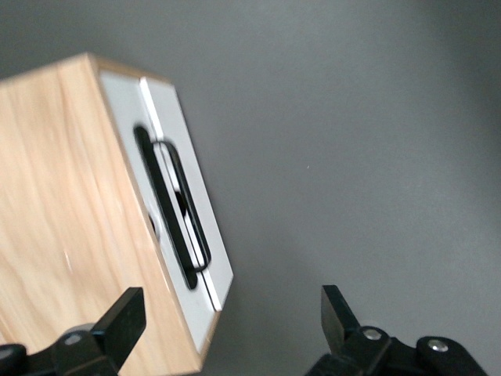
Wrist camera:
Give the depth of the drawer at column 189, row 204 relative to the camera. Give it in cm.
34.6 cm.
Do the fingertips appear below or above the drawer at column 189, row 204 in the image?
Below.
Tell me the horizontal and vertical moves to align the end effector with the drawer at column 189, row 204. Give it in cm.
Left by 6.3 cm and up by 3.2 cm.
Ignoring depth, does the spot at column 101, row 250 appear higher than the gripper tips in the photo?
Yes.
